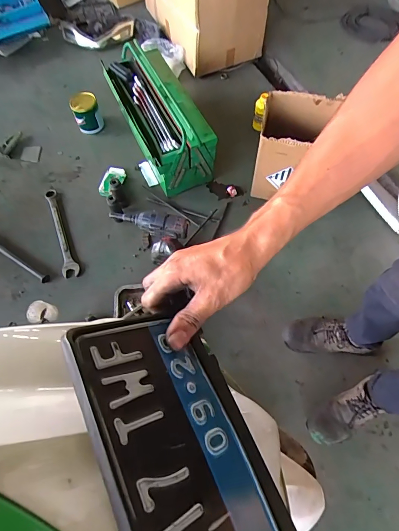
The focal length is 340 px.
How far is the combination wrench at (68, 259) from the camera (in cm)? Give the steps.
Edges: (52, 189), (72, 276)
True span parallel to the image plane ≈ 32.3 cm
Span in pixels = √((72 - 52)² + (276 - 189)²) = 89 px
Depth = focal length · true span / span in pixels = 340 · 32.3 / 89 = 123.4 cm
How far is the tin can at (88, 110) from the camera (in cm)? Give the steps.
Edges: (78, 93), (95, 134)
True span parallel to the image plane ≈ 18.1 cm
Span in pixels = √((95 - 78)² + (134 - 93)²) = 44 px
Depth = focal length · true span / span in pixels = 340 · 18.1 / 44 = 139.9 cm
